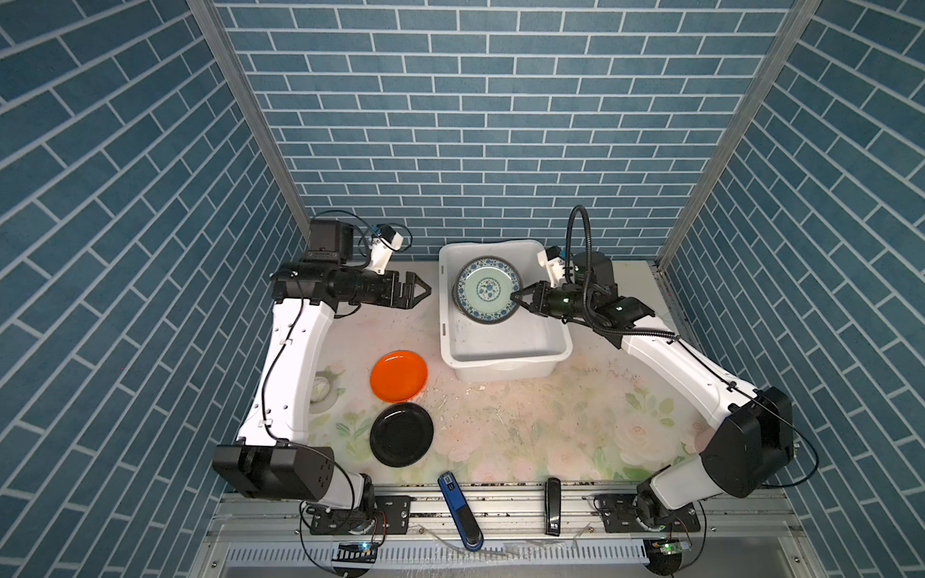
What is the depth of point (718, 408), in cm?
45.1
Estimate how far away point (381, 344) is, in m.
1.03
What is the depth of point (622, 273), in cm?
122.1
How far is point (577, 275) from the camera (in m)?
0.64
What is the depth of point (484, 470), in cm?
81.2
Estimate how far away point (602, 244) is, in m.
1.22
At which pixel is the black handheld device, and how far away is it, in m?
(552, 486), 0.755 m
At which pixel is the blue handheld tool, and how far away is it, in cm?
(471, 536), 67.7 cm
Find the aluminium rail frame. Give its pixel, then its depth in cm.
(746, 538), 76.8 cm
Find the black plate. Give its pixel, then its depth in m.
(402, 433), 0.856 m
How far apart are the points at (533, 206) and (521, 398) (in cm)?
57.3
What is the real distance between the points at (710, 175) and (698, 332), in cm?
45.8
